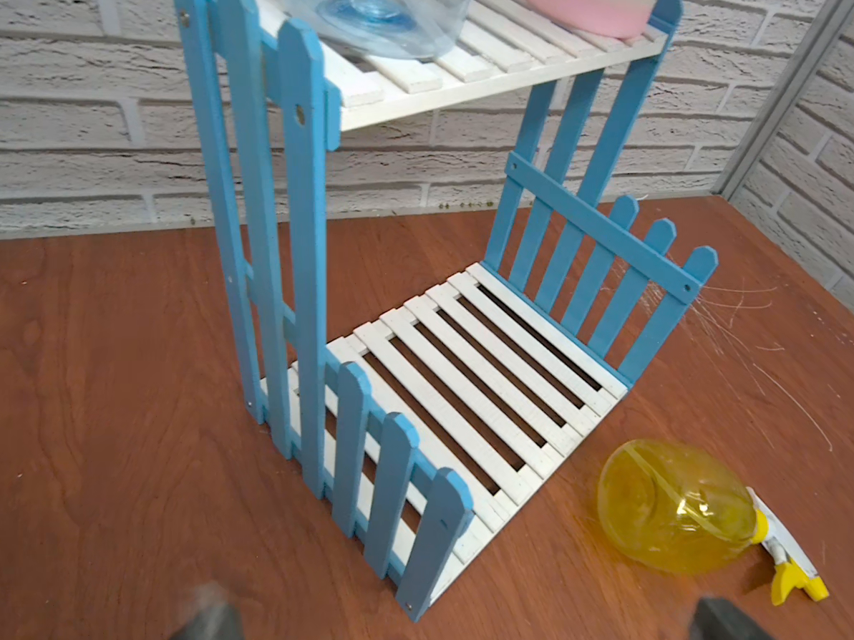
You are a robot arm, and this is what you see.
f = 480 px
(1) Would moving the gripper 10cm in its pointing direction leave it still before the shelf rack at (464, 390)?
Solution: Yes.
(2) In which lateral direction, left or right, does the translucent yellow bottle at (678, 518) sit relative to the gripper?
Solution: right
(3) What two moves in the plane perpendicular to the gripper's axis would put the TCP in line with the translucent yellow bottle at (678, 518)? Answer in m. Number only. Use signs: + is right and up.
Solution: (0.143, -0.160)
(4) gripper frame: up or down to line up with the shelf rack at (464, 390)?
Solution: down
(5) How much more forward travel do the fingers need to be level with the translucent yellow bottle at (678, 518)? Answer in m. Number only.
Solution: 0.183
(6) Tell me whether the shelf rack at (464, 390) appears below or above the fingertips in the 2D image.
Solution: Above.
